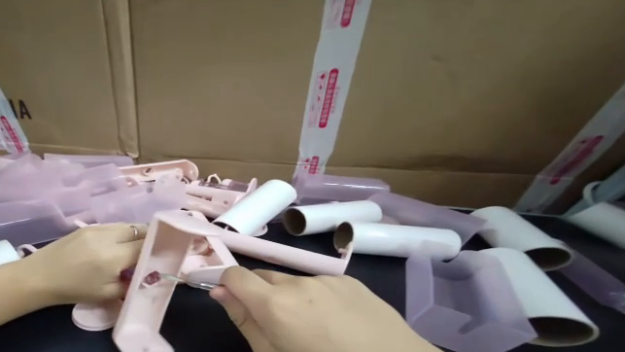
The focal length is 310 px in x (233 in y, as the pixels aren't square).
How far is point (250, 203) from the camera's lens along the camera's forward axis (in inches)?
12.91

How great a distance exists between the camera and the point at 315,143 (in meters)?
0.467

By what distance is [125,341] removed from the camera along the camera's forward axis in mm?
146

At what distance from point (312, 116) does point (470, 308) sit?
0.311 metres

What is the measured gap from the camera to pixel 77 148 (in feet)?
1.270

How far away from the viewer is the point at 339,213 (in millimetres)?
366

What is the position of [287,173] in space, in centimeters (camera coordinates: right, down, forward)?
(-3.5, -0.7, 47.8)

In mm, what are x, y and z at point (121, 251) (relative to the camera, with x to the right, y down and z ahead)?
(-110, 57, 157)

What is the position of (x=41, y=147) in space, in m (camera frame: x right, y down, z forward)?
(-0.388, -0.072, 0.373)

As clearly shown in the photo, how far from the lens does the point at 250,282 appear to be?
0.512 ft

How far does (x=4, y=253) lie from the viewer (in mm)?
163

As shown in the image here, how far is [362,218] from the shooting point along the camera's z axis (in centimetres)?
38.0

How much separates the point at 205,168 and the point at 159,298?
31.0cm

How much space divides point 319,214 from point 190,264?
159 millimetres

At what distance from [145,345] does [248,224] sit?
18.5 cm

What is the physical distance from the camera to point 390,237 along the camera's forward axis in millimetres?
337
